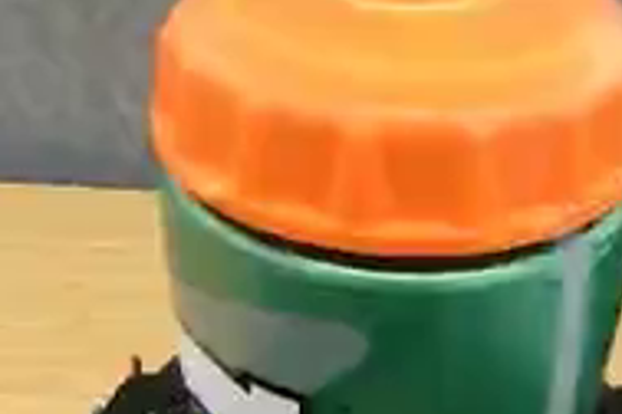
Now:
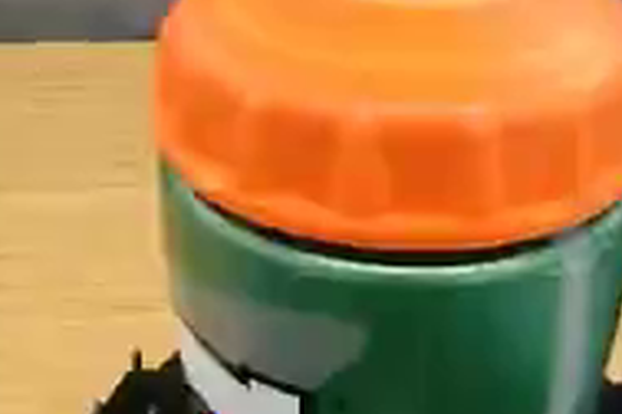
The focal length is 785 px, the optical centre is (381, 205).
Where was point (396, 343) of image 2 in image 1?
moved
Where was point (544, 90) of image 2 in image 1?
moved
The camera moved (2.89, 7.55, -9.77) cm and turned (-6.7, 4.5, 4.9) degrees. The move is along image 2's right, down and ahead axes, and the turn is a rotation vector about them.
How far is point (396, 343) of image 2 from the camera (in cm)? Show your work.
Same point in image 1: it moved, so can't triangulate
Estimated depth ~ 9.6 cm
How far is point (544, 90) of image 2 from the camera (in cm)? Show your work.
Same point in image 1: it moved, so can't triangulate
Estimated depth ~ 9.0 cm
